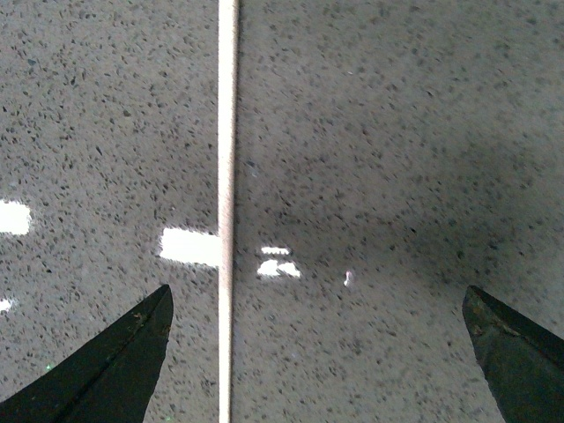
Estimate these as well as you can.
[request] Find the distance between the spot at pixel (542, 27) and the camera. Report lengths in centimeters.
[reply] 13.2 cm
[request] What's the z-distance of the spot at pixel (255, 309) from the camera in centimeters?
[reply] 16.3 cm
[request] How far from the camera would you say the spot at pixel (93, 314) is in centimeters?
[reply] 17.3 cm
